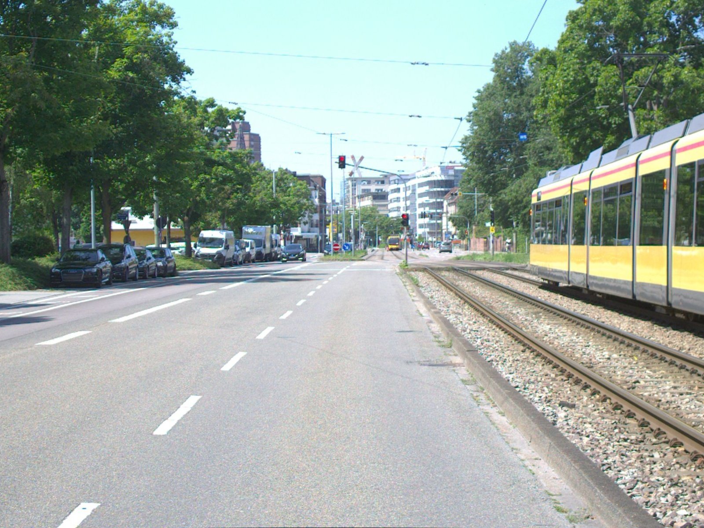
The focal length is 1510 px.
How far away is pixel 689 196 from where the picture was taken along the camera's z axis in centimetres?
2415

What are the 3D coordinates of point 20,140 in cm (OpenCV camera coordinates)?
(-1234, -457, 5589)

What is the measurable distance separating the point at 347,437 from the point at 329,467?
1576 millimetres

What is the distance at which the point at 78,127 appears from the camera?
56.7m

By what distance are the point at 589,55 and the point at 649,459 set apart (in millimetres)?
67776

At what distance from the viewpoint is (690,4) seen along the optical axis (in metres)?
73.8

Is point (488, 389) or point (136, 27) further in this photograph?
point (136, 27)

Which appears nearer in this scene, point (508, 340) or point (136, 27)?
point (508, 340)

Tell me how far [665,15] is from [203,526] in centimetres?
6896

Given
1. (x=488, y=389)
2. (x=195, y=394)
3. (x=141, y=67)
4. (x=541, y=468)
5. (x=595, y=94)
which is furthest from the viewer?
(x=595, y=94)

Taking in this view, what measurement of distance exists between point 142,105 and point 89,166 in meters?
4.49

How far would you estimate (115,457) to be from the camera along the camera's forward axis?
10.6m

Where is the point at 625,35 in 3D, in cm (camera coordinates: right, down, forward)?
(1381, -1147, 7648)

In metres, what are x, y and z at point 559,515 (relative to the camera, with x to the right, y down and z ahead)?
(1.20, 1.44, 8.74)

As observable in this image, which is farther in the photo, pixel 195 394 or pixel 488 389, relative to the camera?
pixel 488 389

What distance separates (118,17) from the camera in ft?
214

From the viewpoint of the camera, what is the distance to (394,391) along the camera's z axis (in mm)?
15674

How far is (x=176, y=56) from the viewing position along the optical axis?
6697cm

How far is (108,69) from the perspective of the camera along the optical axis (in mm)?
55685

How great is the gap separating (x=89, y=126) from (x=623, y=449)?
45.7 m

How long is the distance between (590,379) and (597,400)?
200 centimetres

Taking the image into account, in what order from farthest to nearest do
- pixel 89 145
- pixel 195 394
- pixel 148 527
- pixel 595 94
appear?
pixel 595 94
pixel 89 145
pixel 195 394
pixel 148 527

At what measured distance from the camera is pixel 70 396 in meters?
14.7
